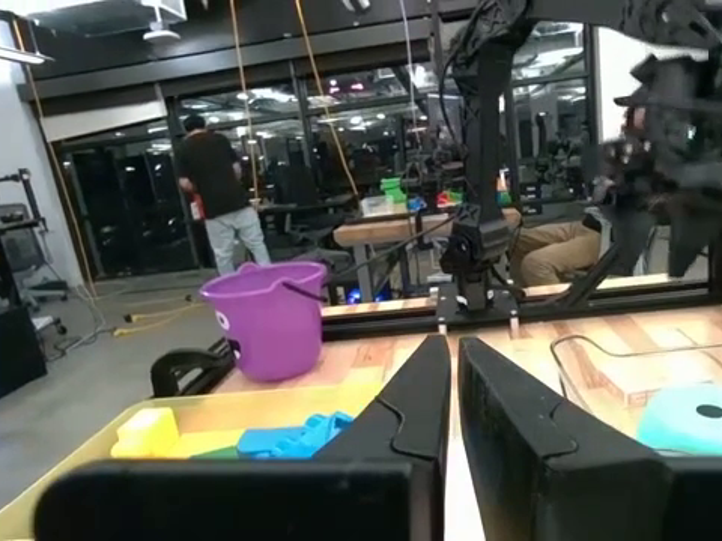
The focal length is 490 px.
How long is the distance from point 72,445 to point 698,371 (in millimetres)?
2749

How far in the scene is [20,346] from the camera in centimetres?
344.4

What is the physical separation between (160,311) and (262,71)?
2.452m

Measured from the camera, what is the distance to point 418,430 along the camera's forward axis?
0.064 metres

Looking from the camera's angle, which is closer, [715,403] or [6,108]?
[715,403]

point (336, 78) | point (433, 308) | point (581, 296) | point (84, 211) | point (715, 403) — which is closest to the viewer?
point (715, 403)

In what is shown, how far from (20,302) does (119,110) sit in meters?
2.235

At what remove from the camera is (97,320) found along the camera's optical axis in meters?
4.379

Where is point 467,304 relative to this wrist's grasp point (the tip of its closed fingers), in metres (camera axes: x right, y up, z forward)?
(0.142, -0.032, 0.628)

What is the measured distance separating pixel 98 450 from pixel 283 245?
441.1 centimetres

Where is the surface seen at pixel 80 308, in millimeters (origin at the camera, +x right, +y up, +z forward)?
(-2604, -360, 4811)

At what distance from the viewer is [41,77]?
504.6 centimetres

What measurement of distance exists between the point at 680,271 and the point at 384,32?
4782 millimetres

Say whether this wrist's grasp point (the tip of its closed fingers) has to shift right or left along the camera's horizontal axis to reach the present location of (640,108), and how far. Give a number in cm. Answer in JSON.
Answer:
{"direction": "right", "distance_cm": 25.1}

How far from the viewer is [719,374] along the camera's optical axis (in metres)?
0.475

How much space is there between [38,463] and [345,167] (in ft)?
11.013

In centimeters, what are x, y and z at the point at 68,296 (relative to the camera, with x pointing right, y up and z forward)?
(-284.2, -25.9, 504.6)

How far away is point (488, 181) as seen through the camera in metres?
0.675

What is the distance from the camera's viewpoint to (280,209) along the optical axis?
4.669m

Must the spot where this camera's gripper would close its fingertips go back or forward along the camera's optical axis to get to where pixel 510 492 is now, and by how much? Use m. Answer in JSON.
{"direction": "back", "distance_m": 0.041}

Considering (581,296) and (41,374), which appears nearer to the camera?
(581,296)

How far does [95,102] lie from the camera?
5.062 m

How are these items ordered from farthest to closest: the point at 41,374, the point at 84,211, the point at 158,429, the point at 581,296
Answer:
the point at 84,211 → the point at 41,374 → the point at 581,296 → the point at 158,429

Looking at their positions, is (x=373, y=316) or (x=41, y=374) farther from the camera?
(x=41, y=374)

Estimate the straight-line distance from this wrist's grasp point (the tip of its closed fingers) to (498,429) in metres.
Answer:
0.037

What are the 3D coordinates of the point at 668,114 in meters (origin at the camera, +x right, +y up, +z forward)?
(0.288, 0.146, 0.428)

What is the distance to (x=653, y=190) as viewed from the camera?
45.1 centimetres
